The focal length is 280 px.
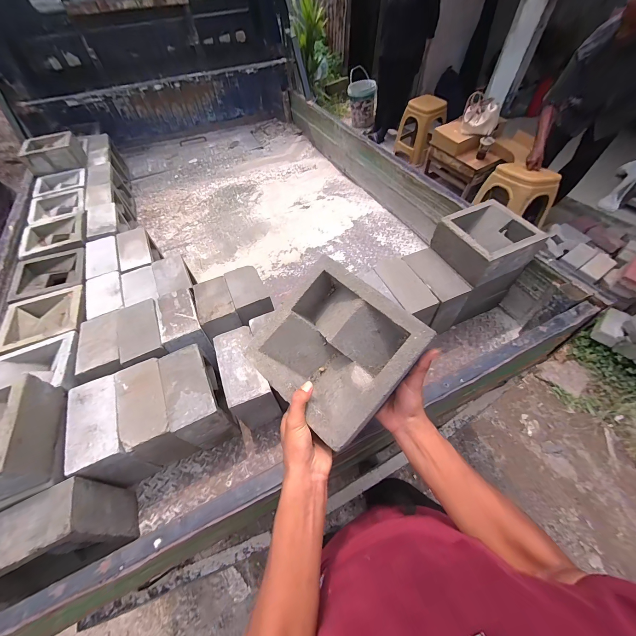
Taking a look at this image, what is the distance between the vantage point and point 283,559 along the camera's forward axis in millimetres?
324

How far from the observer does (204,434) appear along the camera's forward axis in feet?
2.21

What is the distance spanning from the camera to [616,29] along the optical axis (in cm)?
112.1

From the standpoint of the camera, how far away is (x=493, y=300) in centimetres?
91.4

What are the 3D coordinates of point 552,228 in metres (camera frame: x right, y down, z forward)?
(1.505, -0.578, 1.777)

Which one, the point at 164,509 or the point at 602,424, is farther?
the point at 602,424

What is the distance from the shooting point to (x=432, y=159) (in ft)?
7.37

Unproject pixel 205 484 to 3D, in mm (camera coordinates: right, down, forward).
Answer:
(-279, 415, 689)

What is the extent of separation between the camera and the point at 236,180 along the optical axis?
156.6 centimetres

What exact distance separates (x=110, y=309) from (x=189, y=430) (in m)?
0.47

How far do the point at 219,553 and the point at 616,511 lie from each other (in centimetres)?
169.4

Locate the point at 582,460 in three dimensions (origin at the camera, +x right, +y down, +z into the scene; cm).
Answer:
(129.7, 70.0, 135.5)

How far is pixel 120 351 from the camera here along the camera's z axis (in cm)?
69.9

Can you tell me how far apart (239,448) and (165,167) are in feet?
5.65

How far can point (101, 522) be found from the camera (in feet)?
1.80

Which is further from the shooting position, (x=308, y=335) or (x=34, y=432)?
(x=34, y=432)

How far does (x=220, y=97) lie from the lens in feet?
5.72

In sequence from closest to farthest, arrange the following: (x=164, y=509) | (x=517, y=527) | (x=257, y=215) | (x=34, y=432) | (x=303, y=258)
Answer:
(x=517, y=527)
(x=34, y=432)
(x=164, y=509)
(x=303, y=258)
(x=257, y=215)

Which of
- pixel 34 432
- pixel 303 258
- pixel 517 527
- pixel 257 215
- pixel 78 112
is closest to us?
pixel 517 527

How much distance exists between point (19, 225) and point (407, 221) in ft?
5.07

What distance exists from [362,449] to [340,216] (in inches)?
45.21

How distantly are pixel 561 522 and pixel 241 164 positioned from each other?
2435 millimetres
